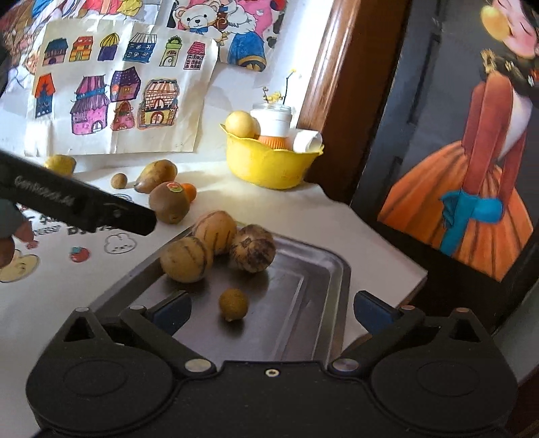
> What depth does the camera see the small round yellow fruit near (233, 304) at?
20.5 centimeters.
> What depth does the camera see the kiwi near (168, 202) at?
29.9 centimeters.
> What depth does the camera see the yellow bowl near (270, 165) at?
44.3 centimeters.
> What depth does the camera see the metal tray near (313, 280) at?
28.2 centimeters.
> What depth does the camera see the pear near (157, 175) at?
35.8 centimeters.
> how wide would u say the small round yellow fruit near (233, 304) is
2.7 centimeters.
